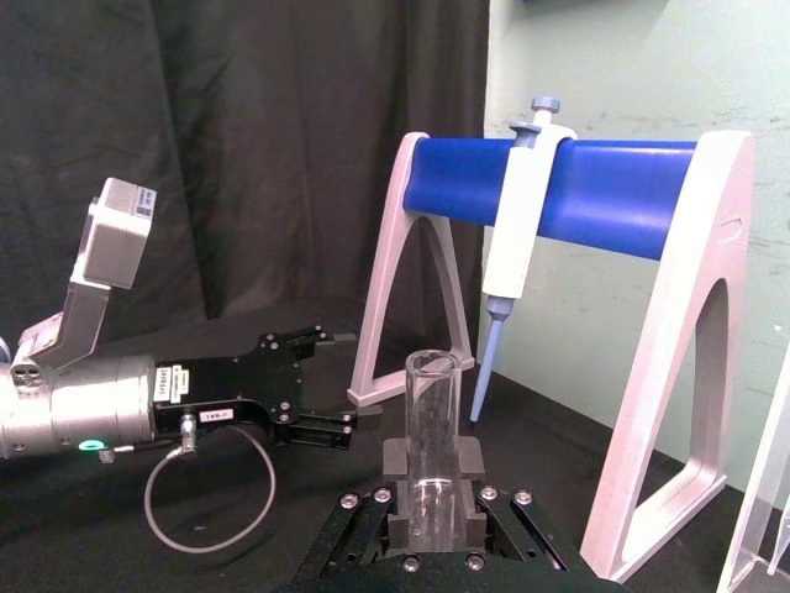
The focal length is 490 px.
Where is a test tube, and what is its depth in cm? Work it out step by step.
Pixel: (432, 370)
Edges: (407, 451), (457, 450)
Apparent span = √((457 − 407)² + (451 − 450)²) = 50 px
Real span ≈ 1.5 cm
Distance = focal length × real span ÷ apparent span = 490 × 1.5 ÷ 50 = 14.7 cm
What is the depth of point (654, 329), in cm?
27.4
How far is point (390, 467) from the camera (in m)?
0.147
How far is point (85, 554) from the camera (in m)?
0.343
